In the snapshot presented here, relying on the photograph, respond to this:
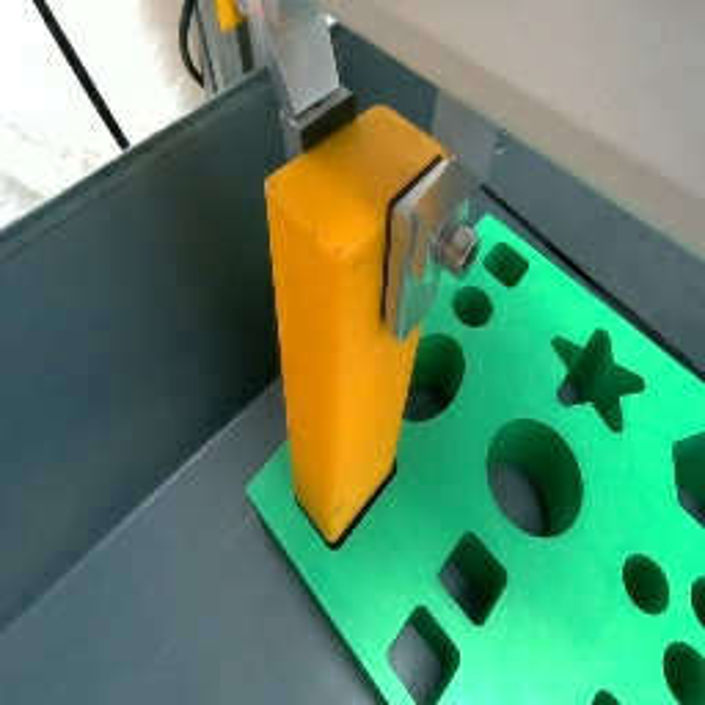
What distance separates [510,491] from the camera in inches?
11.09

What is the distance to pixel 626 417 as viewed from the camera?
251mm

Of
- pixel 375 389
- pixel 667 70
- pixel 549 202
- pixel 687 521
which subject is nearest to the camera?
pixel 667 70

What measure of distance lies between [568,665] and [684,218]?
19.4 centimetres

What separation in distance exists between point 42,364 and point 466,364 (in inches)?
9.29

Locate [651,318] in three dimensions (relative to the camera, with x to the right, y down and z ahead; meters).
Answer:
(0.238, -0.020, 0.329)

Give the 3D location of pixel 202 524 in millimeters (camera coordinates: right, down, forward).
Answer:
(-92, 84, 278)

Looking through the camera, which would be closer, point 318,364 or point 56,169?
point 318,364

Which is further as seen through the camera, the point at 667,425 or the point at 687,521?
the point at 667,425

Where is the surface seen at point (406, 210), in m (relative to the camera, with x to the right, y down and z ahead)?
(0.016, -0.028, 0.114)

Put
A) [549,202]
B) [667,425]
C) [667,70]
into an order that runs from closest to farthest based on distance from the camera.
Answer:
[667,70], [667,425], [549,202]

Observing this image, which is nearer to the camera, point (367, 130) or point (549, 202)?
point (367, 130)

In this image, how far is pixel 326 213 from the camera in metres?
0.120

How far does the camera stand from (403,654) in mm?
245

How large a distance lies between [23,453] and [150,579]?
0.091 meters

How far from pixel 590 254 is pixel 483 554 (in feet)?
0.749

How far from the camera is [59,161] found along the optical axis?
27.1 cm

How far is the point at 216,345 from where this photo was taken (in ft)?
0.920

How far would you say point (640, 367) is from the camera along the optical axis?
0.265m

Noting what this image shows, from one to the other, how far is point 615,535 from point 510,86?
0.715ft

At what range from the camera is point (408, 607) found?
211 millimetres

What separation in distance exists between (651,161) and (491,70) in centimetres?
2.7

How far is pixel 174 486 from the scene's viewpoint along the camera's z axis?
0.950ft
